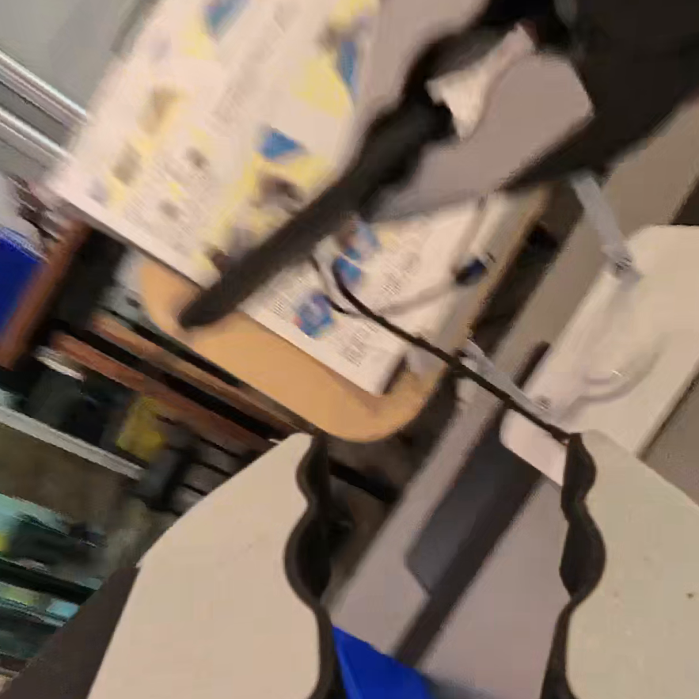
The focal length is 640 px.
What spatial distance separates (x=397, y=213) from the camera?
0.791 feet

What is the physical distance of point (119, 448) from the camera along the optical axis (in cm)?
506.9

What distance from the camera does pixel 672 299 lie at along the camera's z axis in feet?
1.576

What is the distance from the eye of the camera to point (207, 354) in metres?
0.471

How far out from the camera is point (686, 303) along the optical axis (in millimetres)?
463

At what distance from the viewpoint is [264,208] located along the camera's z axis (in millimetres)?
482
